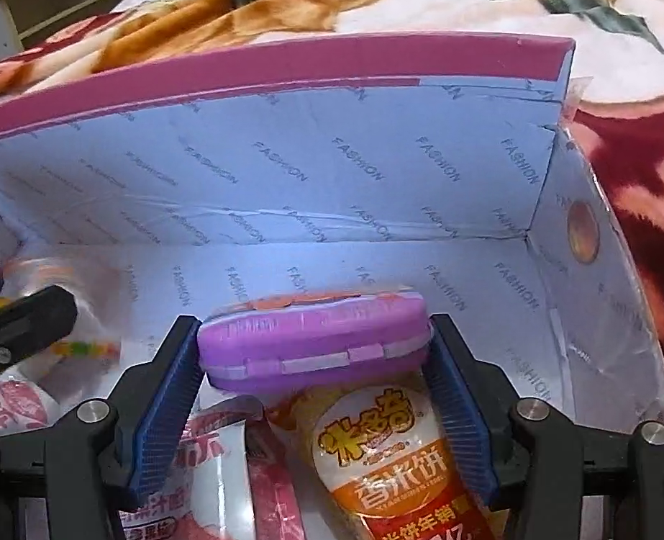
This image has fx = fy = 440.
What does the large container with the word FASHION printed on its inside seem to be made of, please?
It seems to be made of cardboard.
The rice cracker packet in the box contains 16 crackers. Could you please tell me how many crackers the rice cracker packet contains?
16 crackers
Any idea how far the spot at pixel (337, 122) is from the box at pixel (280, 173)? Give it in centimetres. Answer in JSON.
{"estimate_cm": 3.2}
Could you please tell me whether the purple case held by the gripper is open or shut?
It is shut.
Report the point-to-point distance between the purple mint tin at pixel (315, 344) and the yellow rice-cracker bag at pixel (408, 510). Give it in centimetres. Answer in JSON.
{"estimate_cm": 4.7}
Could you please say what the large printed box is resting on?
The box is resting on a soft, patterned blanket.
